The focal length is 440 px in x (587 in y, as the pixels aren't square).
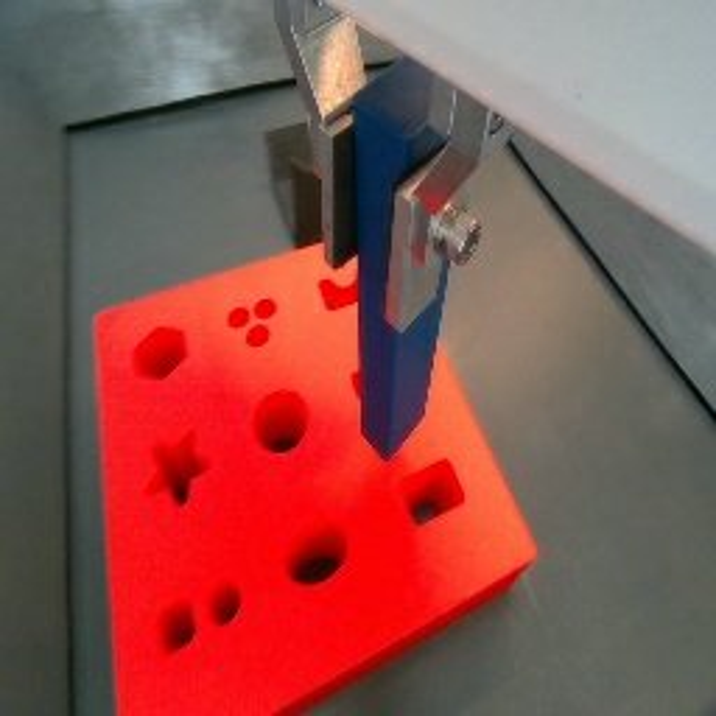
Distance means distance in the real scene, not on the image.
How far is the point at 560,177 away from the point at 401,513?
0.372 meters

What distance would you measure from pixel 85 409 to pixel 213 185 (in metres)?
0.224

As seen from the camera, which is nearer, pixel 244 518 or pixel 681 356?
pixel 244 518

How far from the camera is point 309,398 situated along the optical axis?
0.964ft

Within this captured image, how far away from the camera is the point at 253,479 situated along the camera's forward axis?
26.6cm

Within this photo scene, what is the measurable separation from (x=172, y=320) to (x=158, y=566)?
0.135m

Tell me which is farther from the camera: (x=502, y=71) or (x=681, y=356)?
(x=681, y=356)

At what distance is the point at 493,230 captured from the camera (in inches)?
18.13

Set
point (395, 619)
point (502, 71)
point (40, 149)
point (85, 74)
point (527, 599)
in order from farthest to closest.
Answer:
point (85, 74), point (40, 149), point (527, 599), point (395, 619), point (502, 71)

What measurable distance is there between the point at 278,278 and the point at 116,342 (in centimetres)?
12.1

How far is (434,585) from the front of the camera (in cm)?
24.3

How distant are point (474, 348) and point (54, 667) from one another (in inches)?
13.42

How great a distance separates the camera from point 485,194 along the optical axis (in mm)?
488

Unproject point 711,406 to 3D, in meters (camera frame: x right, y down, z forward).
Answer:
(0.307, 0.029, 0.367)

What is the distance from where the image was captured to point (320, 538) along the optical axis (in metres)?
0.267

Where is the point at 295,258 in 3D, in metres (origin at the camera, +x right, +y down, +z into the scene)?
(-0.044, -0.062, 0.354)

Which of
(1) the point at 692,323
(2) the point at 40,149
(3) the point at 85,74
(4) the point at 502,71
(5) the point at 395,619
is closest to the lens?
(4) the point at 502,71

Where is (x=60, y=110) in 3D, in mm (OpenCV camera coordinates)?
(-327, -212, 490)

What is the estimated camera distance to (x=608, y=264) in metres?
0.433

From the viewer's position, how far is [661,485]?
334 mm

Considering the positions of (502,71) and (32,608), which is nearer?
(502,71)

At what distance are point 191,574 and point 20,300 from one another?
9.25 inches

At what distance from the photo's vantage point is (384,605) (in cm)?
23.7
